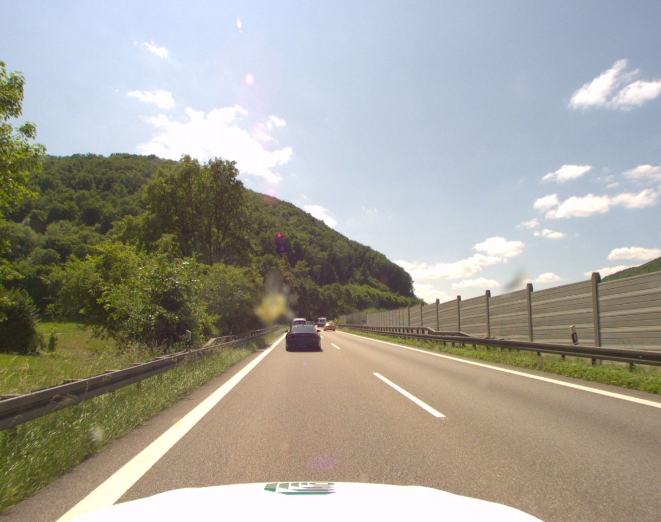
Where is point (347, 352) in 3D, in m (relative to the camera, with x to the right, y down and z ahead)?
(0.78, 4.48, 21.06)

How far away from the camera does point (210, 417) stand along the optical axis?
21.6 ft

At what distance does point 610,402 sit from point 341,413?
4.87 metres

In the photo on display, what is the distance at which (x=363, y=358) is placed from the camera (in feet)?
58.9

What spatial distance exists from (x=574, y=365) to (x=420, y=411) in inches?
269

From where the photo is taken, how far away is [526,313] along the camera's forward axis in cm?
1883

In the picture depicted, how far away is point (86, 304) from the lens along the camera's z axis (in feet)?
59.8

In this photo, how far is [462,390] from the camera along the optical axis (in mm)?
9377

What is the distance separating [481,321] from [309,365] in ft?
39.9

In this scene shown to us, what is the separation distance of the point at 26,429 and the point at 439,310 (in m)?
27.9

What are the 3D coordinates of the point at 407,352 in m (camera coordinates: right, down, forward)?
(3.76, 4.48, 21.22)

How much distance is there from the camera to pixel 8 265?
1084 cm

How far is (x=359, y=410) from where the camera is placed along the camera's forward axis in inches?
284

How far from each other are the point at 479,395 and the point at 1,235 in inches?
468

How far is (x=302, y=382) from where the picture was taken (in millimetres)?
10564

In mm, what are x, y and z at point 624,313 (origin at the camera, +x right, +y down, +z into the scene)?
(8608, 1592, 13417)

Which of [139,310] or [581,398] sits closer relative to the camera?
[581,398]

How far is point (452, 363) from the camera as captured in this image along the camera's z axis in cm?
1537

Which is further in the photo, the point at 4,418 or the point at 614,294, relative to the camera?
the point at 614,294

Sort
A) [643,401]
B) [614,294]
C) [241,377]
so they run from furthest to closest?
[614,294] > [241,377] > [643,401]

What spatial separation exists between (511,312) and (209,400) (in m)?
16.0

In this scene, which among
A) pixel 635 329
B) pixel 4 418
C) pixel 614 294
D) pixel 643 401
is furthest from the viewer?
pixel 614 294

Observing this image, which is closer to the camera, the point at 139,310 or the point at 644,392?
the point at 644,392
